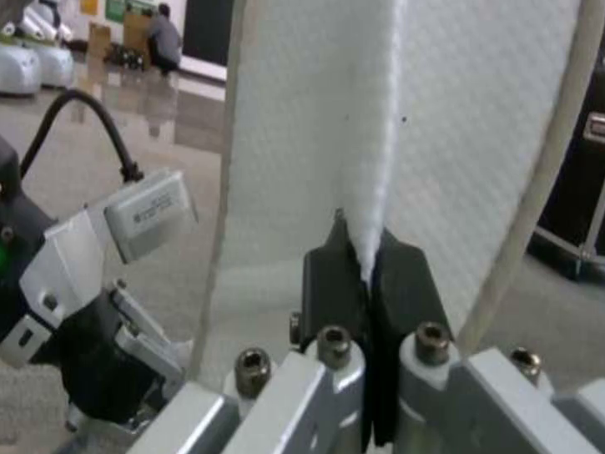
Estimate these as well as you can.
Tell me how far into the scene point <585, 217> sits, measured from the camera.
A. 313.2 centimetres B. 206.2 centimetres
B
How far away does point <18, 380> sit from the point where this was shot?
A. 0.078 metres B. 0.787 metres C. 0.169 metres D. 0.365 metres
B
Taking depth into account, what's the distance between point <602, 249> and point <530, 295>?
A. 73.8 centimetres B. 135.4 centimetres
A
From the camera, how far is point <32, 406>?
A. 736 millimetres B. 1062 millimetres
A
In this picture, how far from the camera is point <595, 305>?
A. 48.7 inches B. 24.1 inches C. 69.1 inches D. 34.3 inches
C
